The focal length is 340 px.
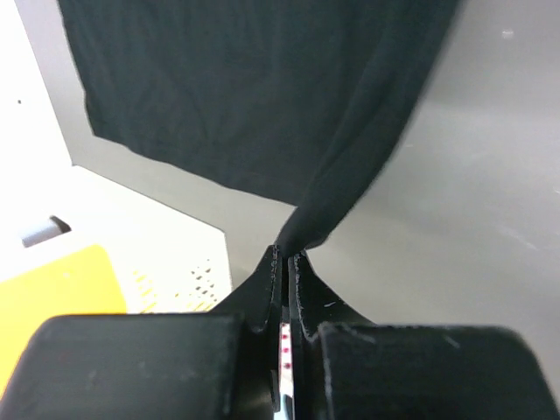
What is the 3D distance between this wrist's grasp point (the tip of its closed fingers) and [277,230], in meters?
0.175

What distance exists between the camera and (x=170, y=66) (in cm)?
30.7

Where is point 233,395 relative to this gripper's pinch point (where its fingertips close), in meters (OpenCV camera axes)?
(-0.007, 0.001, -0.112)

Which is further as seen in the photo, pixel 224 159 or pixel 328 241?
pixel 224 159

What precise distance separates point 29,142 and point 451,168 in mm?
562

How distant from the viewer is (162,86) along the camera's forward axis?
1.064ft

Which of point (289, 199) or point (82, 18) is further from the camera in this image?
point (82, 18)

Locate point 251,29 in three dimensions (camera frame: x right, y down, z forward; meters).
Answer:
(-0.023, -0.128, 0.240)

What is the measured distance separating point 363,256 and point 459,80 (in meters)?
0.146

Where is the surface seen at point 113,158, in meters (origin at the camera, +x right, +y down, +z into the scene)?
(-0.230, -0.070, 0.457)

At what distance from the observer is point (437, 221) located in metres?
0.224

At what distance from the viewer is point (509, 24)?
6.25 inches

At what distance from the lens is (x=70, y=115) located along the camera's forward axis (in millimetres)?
474

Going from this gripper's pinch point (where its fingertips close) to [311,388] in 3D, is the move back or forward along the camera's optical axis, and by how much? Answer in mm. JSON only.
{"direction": "back", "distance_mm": 95}

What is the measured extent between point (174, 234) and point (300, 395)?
13.15 inches

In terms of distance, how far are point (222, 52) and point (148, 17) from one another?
0.090 metres

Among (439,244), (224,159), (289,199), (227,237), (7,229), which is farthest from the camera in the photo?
(7,229)

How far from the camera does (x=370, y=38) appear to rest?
7.73 inches

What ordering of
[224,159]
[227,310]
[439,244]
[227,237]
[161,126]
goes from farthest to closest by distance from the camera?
[227,237]
[161,126]
[224,159]
[439,244]
[227,310]

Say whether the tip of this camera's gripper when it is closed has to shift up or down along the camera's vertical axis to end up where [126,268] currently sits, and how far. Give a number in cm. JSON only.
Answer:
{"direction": "down", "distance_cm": 4.6}

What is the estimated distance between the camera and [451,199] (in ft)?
0.694

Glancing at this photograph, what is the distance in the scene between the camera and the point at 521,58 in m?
0.161

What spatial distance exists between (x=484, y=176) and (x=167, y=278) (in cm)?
27.5

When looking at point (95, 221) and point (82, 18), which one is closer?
point (82, 18)

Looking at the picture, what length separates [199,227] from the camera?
0.387 metres

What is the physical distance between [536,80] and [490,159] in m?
0.043

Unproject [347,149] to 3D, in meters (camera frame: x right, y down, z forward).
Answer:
(0.044, -0.043, 0.237)
